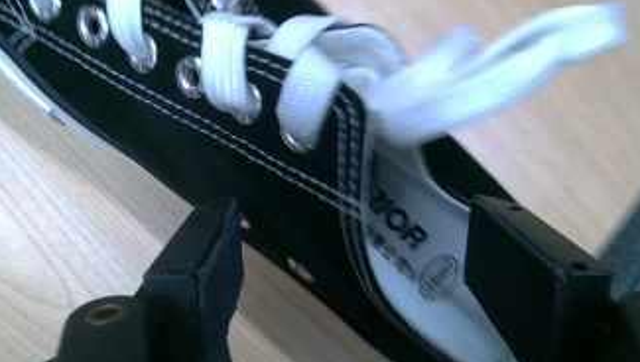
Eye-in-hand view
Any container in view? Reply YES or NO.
NO
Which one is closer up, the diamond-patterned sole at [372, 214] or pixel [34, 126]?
Not found
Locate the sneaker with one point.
[276, 158]
